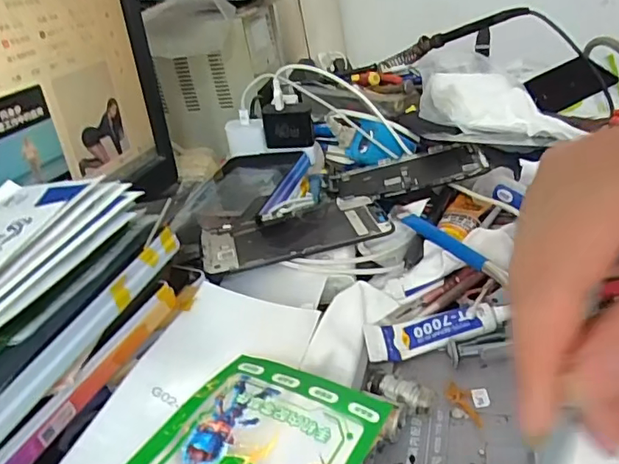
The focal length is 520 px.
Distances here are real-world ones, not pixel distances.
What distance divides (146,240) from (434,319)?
18.4 centimetres

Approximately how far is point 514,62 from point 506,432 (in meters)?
0.658

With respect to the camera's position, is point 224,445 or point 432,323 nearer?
point 224,445

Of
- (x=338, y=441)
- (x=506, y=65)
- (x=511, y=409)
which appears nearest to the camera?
(x=338, y=441)

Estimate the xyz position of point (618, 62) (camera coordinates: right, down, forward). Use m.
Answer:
(0.398, -0.218, 0.630)

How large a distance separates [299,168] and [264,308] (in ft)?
0.663

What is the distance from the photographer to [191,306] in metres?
0.345

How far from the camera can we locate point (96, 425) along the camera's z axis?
0.272 meters

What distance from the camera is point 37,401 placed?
0.811ft

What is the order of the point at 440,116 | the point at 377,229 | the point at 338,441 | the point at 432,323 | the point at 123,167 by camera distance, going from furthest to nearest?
the point at 440,116
the point at 123,167
the point at 377,229
the point at 432,323
the point at 338,441

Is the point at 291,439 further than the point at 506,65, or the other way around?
the point at 506,65

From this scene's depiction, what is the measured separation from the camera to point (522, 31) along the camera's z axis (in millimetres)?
677

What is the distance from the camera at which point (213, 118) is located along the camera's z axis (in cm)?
66.6

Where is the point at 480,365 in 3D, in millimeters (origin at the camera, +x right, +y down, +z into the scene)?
(106, 82, 314)

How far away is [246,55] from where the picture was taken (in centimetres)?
61.5

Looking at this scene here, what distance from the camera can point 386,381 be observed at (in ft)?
0.980

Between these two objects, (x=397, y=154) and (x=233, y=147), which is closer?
(x=397, y=154)

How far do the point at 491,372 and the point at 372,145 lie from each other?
0.912 feet

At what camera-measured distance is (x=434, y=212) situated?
0.437 m

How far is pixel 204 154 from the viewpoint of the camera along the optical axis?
58.5cm

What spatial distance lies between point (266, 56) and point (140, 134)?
24.6cm

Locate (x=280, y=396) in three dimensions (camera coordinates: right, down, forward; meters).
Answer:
(-0.014, 0.088, 0.283)

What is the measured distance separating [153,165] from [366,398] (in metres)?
0.310
